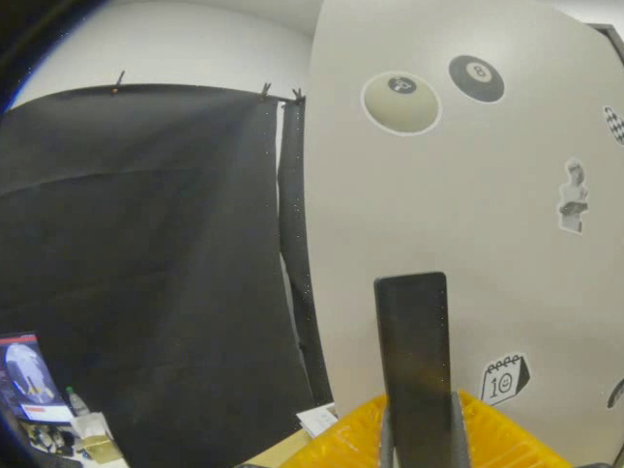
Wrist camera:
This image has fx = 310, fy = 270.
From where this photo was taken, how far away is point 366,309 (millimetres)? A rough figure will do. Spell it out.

one hundred forty-seven millimetres

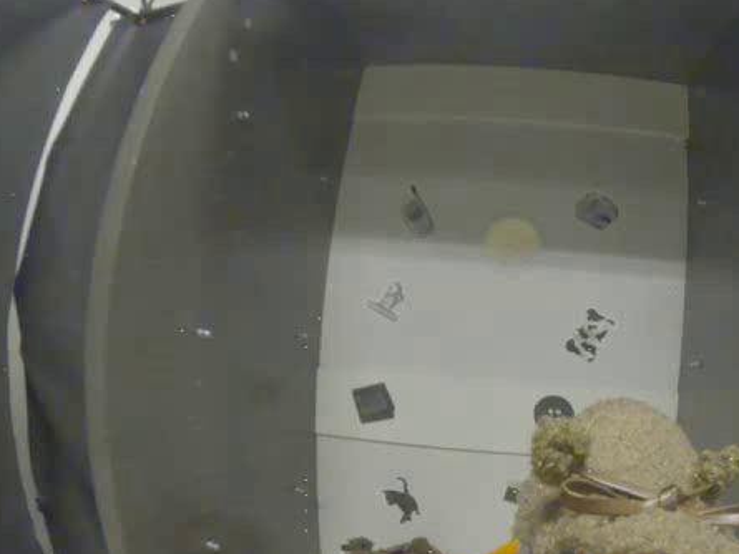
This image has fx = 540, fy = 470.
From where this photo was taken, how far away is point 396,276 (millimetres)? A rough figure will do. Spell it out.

four hundred ninety-six millimetres

